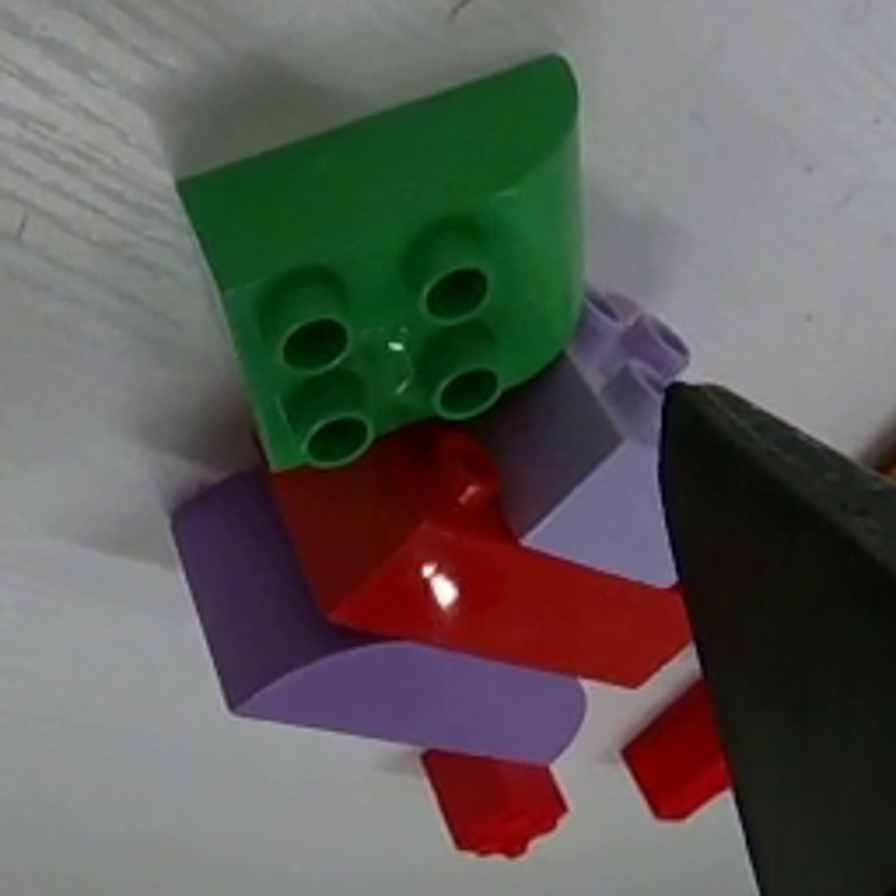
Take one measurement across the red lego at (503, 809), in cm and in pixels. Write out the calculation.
Physical span ≈ 2.2 cm
Endpoints: (440, 800), (561, 818)
Span in pixels = √((561 - 440)² + (818 - 800)²) = 122 px
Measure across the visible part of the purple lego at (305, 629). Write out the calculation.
Physical span ≈ 5.6 cm
Endpoints: (176, 544), (497, 757)
Span in pixels = √((497 - 176)² + (757 - 544)²) = 385 px
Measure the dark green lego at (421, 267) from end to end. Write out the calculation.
Physical span ≈ 4.1 cm
Endpoints: (233, 331), (578, 215)
Span in pixels = √((578 - 233)² + (331 - 215)²) = 364 px
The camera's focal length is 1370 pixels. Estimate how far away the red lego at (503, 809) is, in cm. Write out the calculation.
Distance = focal length · physical span / span in pixels = 1370 · 2.2 / 122 = 24.7 cm
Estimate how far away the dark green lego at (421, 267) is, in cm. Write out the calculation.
Distance = focal length · physical span / span in pixels = 1370 · 4.1 / 364 = 15.4 cm
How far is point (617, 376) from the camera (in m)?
0.165
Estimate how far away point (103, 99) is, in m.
0.143
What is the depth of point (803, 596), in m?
0.105
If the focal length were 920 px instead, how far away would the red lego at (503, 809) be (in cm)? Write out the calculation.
Distance = focal length · physical span / span in pixels = 920 · 2.2 / 122 = 16.6 cm
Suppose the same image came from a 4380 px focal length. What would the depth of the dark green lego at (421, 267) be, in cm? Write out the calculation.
Distance = focal length · physical span / span in pixels = 4380 · 4.1 / 364 = 49.3 cm
